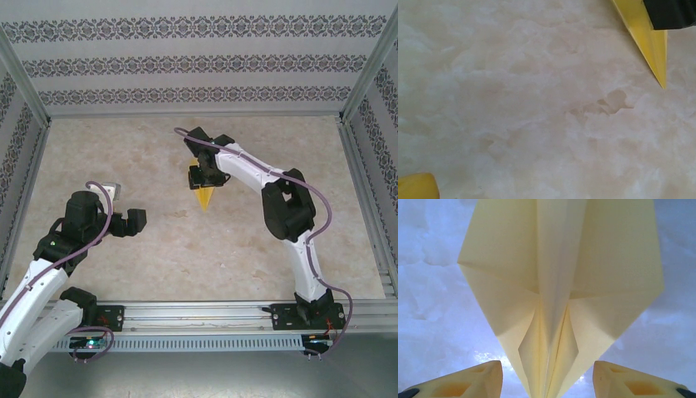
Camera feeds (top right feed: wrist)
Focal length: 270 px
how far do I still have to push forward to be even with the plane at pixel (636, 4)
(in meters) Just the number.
0.286
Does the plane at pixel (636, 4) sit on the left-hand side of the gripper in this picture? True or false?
false
